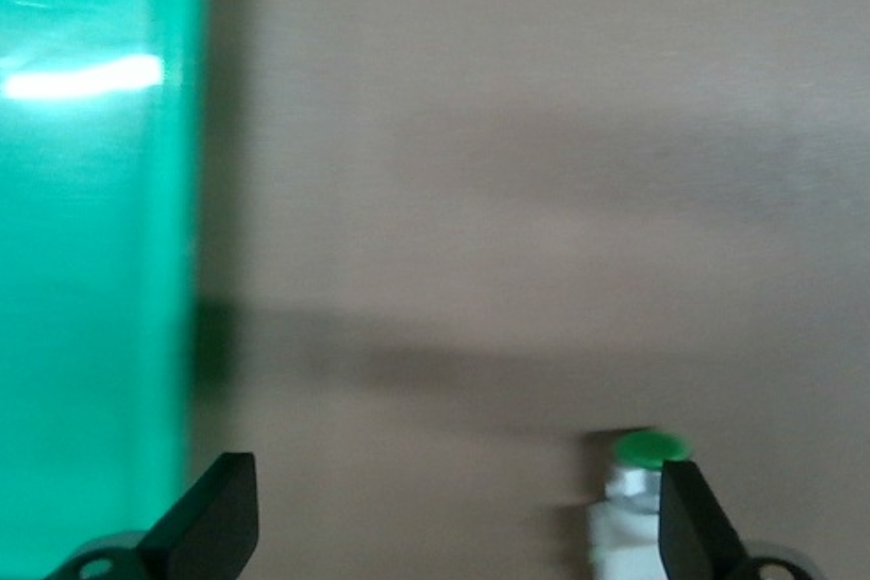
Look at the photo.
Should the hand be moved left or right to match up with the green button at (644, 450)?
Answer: Right, that's it.
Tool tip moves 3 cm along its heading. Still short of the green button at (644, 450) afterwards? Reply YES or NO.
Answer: YES
